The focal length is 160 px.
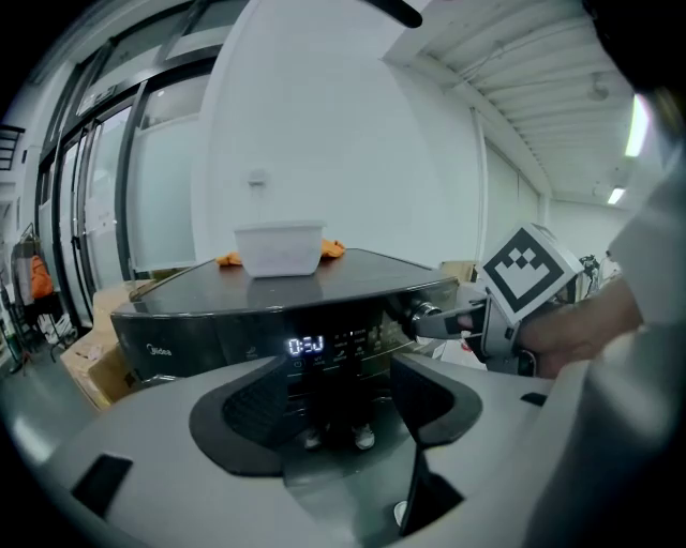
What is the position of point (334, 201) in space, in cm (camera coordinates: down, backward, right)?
(-42.8, -89.1, -4.5)

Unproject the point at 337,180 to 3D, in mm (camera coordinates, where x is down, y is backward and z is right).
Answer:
(-552, -861, -33)

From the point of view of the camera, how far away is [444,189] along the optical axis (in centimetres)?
110.5

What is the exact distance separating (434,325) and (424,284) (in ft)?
0.25

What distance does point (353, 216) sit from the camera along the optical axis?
3.095ft

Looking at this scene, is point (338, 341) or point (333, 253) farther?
point (333, 253)

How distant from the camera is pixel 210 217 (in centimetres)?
70.7

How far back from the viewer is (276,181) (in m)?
0.77

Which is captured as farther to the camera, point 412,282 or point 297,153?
point 297,153

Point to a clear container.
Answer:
(279, 249)

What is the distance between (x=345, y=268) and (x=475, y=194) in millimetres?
1786

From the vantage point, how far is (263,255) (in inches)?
10.04

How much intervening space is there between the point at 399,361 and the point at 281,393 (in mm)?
83

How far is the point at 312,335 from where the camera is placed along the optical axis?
18.0 cm

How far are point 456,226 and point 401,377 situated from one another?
1.58 m

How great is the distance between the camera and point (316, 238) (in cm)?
26.4

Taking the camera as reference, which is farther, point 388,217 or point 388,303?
point 388,217

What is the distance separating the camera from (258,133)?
0.66 m
